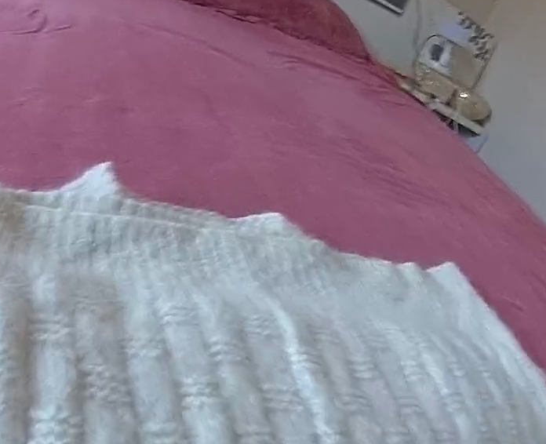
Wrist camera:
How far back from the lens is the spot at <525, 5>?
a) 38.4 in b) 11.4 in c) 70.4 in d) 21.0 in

c

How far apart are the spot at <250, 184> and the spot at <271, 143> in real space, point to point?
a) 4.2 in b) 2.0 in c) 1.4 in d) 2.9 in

a

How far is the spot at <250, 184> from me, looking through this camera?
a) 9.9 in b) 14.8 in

b

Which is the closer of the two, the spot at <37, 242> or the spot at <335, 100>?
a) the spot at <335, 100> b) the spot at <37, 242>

b

